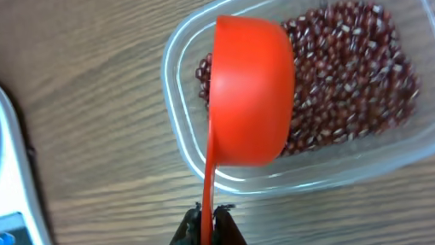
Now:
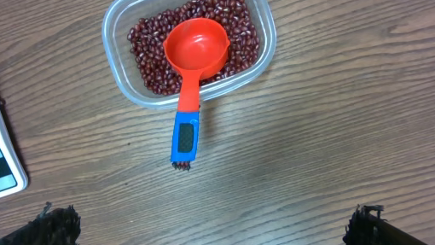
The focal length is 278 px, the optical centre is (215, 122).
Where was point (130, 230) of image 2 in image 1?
out of view
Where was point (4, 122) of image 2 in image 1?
[33, 176]
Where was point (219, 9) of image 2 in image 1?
[344, 31]
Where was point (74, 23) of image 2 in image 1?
[123, 51]
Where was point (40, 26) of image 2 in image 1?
[81, 56]
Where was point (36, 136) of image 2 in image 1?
[68, 197]
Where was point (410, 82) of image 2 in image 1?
out of view
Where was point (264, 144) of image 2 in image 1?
[402, 244]
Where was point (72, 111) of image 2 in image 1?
[115, 169]
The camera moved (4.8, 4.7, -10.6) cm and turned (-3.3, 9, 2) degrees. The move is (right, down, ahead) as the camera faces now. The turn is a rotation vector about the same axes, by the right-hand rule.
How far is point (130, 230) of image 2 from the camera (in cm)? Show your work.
Match in image 1: out of view, so can't triangulate
Depth ≈ 35.3 cm
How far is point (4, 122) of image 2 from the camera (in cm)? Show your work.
Match in image 1: (33, 176)
Lens distortion: small
With the camera's turn undone = (33, 176) rotated by (3.3, -9, -2) degrees = (-32, 173)
Disparity in y = 173 − 122 = 51 px
Pixels from centre = 173 − 122 = 51 px
Depth = (focal length × move down − pixels from centre × move ahead) / disparity = (278 × 4.7 − 51 × (-10.6)) / 51 = (1306.6 − (-540.6)) / 51 = 1847.2 / 51 = 36.2 cm
